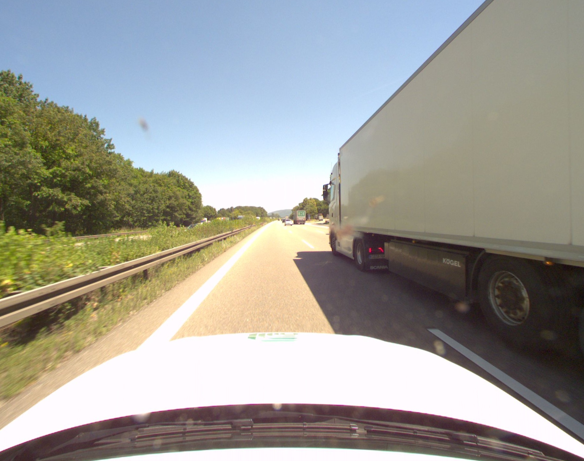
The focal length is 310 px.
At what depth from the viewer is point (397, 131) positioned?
6.18 meters

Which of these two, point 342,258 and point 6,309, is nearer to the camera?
point 6,309

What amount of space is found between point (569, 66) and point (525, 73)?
469 millimetres

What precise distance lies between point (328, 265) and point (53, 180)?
40342 mm

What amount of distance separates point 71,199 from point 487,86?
4441 cm

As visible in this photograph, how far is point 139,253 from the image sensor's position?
24.0 feet

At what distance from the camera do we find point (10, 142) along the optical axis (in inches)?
1193

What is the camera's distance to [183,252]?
9.99 meters

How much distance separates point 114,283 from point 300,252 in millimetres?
8886

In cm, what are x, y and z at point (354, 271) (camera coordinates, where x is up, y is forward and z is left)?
(-114, 912, -177)

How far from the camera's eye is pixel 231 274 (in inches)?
335

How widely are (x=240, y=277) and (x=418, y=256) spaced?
4.48 metres

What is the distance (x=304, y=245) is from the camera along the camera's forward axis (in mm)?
17644

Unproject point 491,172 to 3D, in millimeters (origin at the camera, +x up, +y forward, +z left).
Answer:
(655, 3689, -2260)

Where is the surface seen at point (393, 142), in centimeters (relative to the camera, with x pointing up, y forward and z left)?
(179, 641, -205)

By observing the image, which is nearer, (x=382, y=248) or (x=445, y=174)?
(x=445, y=174)

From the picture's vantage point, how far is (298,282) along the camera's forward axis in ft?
24.3

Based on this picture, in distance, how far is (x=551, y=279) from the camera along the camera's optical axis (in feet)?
10.4

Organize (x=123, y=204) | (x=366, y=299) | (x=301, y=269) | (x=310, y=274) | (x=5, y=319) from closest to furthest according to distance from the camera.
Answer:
(x=5, y=319)
(x=366, y=299)
(x=310, y=274)
(x=301, y=269)
(x=123, y=204)

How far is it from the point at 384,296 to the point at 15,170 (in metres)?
43.7

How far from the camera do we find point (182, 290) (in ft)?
22.0

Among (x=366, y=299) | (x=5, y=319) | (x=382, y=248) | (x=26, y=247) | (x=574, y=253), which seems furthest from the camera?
(x=382, y=248)

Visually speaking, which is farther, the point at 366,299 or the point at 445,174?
the point at 366,299
